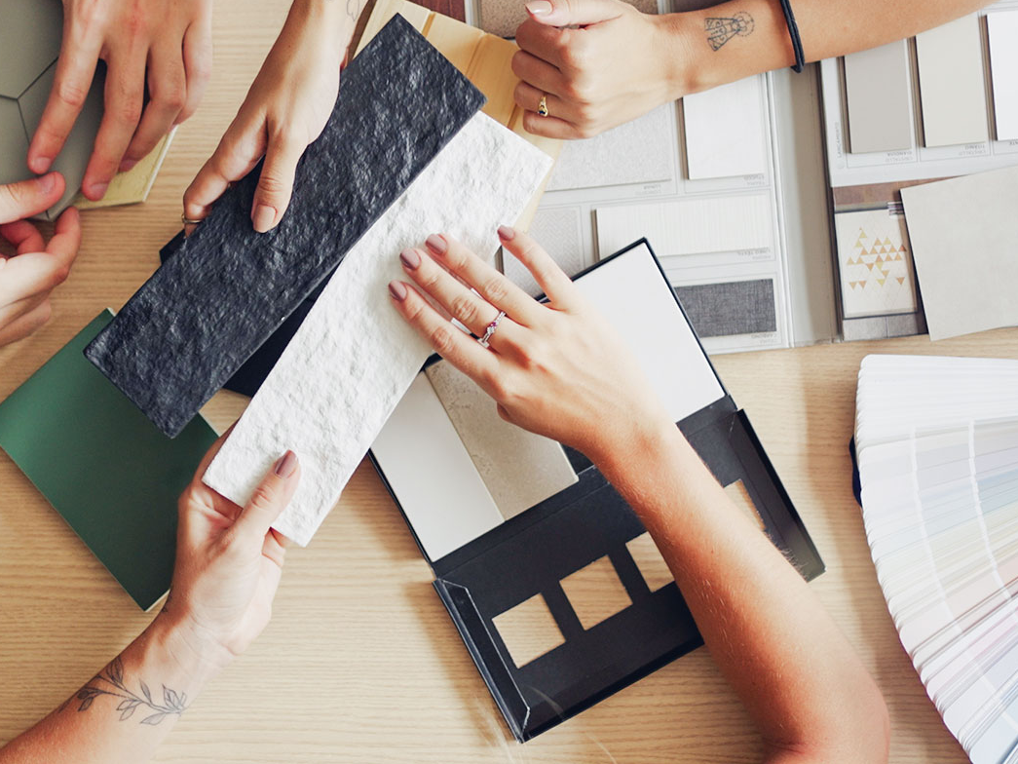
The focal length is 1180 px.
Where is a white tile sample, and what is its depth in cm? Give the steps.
Location: (370, 327)
Edges: (238, 503), (503, 129)
Size in the image = sqrt((503 - 238)**2 + (503 - 129)**2) = 458 px
True size ~ 25.8 cm
Depth = focal length * true size / size in the image = 1180 * 25.8 / 458 = 66.5 cm
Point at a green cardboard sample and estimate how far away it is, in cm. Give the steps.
Location: (101, 462)
Edges: (39, 368), (168, 591)
Size in the image = sqrt((168 - 39)**2 + (591 - 368)**2) = 258 px
True size ~ 15.2 cm
Depth = focal length * true size / size in the image = 1180 * 15.2 / 258 = 69.5 cm
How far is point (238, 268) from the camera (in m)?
0.660
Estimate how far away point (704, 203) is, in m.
0.720
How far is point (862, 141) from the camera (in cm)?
72.2
